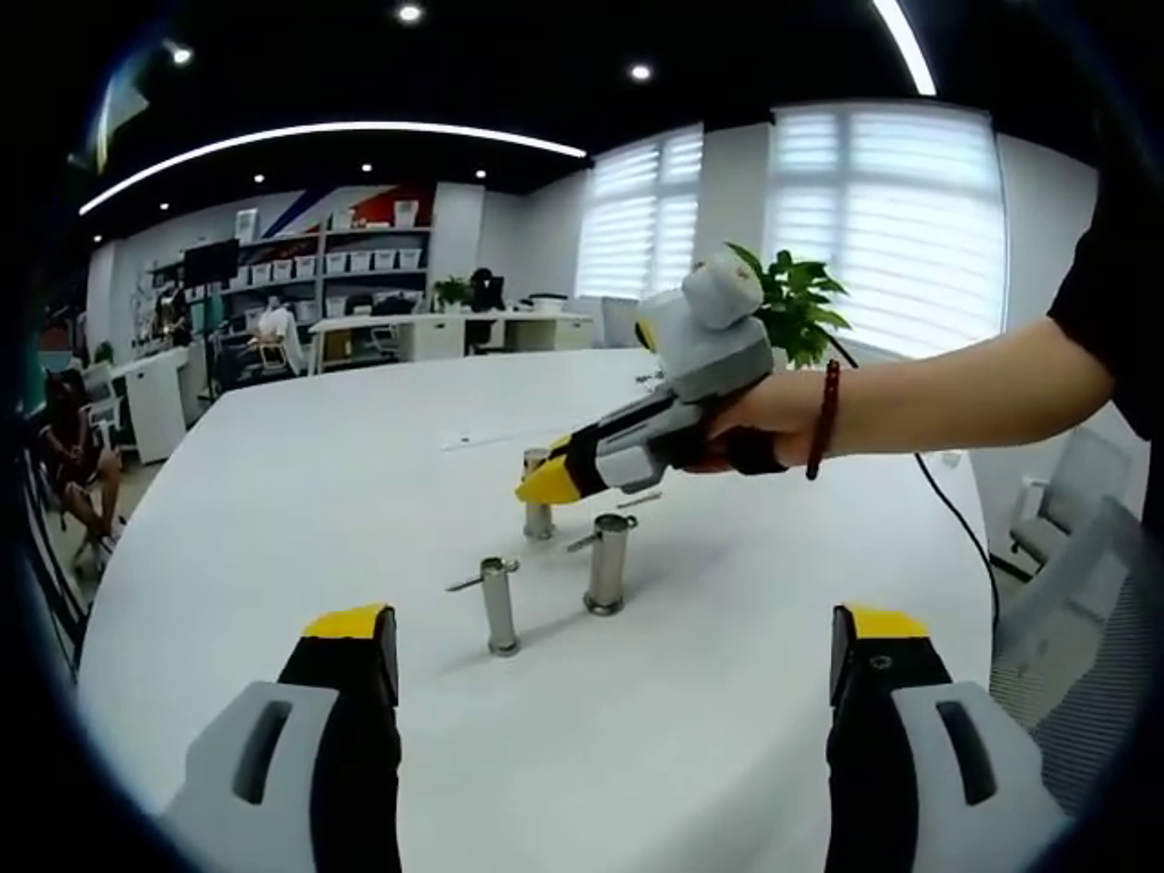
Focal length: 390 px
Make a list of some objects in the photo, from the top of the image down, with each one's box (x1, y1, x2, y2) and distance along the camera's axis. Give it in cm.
- white storage bin: [395, 200, 418, 227]; 405.7 cm
- green potted plant: [728, 244, 851, 367]; 72.6 cm
- white storage bin: [373, 249, 396, 271]; 408.1 cm
- white storage bin: [349, 251, 371, 273]; 387.1 cm
- white storage bin: [295, 255, 316, 278]; 341.3 cm
- green potted plant: [433, 276, 471, 309]; 314.2 cm
- white storage bin: [295, 300, 318, 326]; 362.4 cm
- white desk: [309, 311, 593, 373]; 262.5 cm
- metal cylinder: [524, 447, 555, 540]; 29.1 cm
- metal cylinder: [584, 513, 635, 617]; 22.6 cm
- metal cylinder: [480, 557, 520, 657]; 18.6 cm

